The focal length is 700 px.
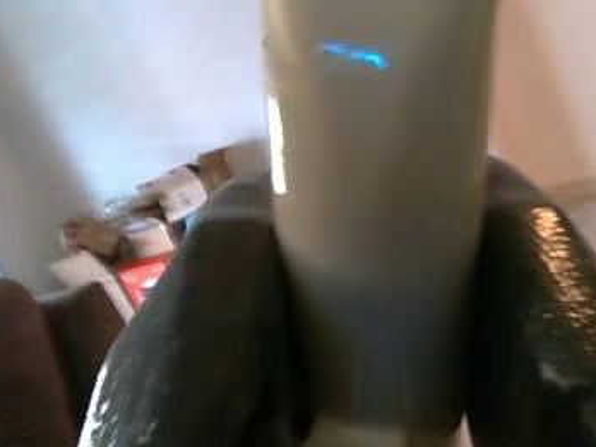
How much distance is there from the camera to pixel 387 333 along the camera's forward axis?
0.225 feet

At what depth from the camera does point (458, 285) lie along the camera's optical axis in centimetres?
6.7

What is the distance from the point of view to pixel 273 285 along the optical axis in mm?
68

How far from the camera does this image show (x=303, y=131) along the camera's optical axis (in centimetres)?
6.2

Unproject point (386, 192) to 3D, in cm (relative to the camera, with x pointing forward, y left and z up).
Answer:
(6.1, -0.8, 0.3)

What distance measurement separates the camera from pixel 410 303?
0.067 metres

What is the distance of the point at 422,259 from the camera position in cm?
6.5

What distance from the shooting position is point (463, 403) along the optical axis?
7.5 cm

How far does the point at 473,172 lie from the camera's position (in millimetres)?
63

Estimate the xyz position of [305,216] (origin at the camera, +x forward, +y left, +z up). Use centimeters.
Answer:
(6.5, -0.1, 0.1)

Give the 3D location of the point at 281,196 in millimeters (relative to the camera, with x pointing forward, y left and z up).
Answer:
(68, 2, 3)

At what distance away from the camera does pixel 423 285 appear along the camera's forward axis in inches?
2.60
